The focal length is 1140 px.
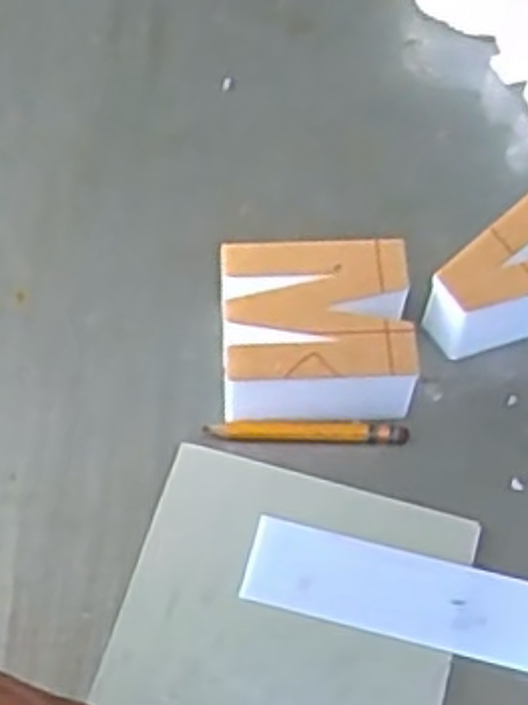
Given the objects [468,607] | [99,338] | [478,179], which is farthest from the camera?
[478,179]

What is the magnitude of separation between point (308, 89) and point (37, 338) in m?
0.207

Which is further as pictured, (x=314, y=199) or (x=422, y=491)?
(x=314, y=199)

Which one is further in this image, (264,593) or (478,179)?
(478,179)

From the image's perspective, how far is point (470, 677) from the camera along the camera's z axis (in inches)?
18.09

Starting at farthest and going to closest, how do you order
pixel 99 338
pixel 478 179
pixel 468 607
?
pixel 478 179, pixel 99 338, pixel 468 607

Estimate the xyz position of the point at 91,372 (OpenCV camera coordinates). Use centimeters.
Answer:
(-8.1, 1.0, 53.4)

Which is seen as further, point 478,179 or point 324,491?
point 478,179

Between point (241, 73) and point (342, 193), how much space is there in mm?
94

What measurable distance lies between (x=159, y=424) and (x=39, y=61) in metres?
0.240

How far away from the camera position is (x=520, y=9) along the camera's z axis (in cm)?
61.5

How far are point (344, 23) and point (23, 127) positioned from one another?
0.612 feet

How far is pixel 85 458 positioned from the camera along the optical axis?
51.1 centimetres

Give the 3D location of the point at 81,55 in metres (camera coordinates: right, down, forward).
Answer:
(-0.100, -0.162, 0.639)

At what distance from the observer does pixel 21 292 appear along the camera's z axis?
1.827ft

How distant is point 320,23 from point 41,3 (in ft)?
0.522

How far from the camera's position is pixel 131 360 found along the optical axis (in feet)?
1.765

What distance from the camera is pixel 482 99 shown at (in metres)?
0.650

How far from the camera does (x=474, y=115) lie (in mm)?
644

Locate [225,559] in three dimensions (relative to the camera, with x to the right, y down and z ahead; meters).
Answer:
(-0.016, 0.089, 0.483)

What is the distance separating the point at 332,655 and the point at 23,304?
0.743 feet

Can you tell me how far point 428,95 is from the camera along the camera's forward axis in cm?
64.1

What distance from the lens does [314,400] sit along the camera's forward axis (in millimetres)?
503
